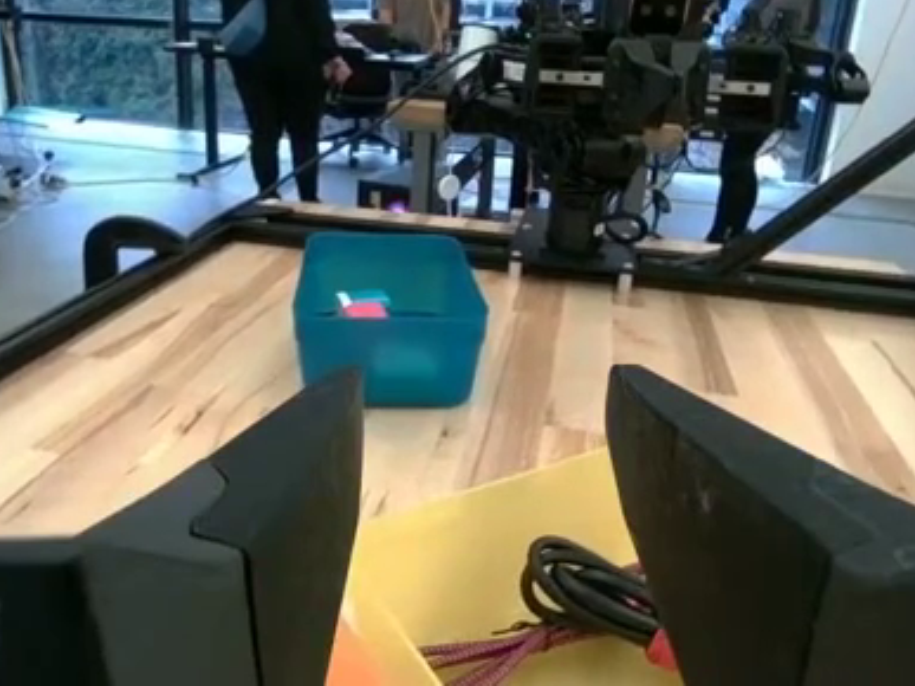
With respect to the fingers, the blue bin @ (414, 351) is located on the left.
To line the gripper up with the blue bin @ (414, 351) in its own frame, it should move 2 centimeters left and 16 centimeters down.
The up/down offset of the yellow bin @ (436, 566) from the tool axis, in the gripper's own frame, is 16 centimeters down.
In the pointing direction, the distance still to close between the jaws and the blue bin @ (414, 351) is 35 centimeters.
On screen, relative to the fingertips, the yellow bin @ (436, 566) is lower.
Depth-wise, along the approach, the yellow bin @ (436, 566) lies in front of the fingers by 15 centimeters.
